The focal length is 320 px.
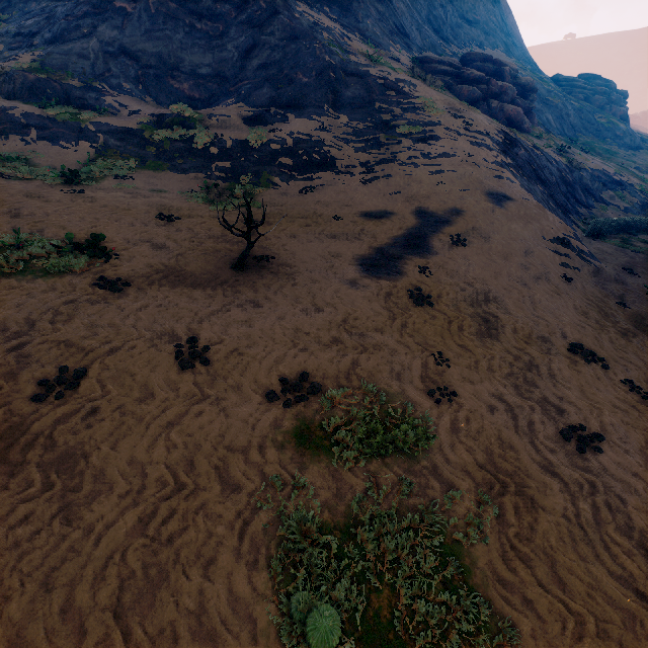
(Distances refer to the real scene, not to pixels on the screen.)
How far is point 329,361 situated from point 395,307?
284cm

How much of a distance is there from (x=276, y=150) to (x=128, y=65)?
12.2m

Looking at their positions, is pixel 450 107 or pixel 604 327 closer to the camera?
pixel 604 327

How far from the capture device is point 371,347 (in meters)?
6.52

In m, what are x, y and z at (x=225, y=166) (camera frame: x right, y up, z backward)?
(-4.77, 7.60, -15.65)

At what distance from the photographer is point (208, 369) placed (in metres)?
5.44

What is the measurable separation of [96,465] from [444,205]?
13.7 metres

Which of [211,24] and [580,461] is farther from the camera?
[211,24]

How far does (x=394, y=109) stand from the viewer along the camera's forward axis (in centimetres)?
1873

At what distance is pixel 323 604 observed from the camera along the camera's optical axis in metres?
2.95

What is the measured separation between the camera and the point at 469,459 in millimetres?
4652

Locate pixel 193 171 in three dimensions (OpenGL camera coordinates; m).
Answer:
(-6.17, 7.23, -15.37)

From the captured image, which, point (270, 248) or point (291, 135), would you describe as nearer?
point (270, 248)

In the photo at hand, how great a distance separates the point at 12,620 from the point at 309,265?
8183mm

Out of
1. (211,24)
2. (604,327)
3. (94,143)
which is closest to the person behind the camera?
(604,327)

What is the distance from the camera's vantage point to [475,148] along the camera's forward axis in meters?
16.9

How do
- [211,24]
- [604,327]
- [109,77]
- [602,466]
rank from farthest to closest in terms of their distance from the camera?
[211,24]
[109,77]
[604,327]
[602,466]

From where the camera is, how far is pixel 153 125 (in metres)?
16.8

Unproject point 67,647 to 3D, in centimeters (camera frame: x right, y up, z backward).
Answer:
(-207, -262, -262)

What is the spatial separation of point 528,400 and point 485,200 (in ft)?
34.8

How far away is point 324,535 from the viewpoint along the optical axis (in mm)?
3570

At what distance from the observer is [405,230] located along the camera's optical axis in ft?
38.7

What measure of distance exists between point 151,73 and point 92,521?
25.5 m
